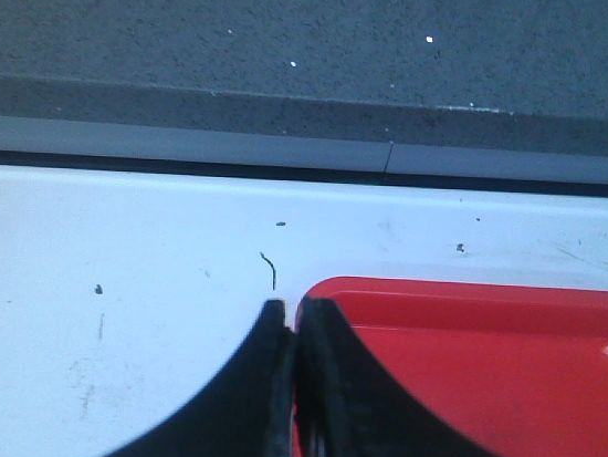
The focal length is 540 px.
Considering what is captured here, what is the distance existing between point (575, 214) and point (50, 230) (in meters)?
0.440

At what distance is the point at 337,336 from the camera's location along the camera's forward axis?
0.101m

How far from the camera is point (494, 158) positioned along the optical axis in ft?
1.495

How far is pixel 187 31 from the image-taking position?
433mm

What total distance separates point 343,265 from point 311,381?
13.00 inches

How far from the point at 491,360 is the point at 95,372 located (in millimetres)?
273

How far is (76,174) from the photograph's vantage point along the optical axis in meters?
0.462

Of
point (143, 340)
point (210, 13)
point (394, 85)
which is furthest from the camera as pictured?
point (210, 13)

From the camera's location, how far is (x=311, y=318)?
11.1 centimetres

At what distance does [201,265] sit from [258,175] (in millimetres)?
103

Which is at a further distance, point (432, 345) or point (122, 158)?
point (122, 158)

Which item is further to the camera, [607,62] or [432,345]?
[607,62]

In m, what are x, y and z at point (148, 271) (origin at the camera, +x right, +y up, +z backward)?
(-0.118, -0.033, -0.413)

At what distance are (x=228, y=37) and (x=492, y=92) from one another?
213 millimetres

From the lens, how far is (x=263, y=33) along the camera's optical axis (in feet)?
1.444

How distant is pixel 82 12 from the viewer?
0.437m

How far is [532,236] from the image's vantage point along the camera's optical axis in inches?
18.11

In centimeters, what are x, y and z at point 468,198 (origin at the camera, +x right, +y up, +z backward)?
(14.5, 2.6, -48.0)

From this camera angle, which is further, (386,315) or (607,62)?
(607,62)

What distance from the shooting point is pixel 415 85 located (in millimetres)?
417

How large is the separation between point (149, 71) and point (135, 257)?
0.141 metres

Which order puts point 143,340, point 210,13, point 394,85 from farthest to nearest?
point 210,13 → point 394,85 → point 143,340

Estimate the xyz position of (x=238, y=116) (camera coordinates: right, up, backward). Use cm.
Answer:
(-5.1, 8.6, -41.4)
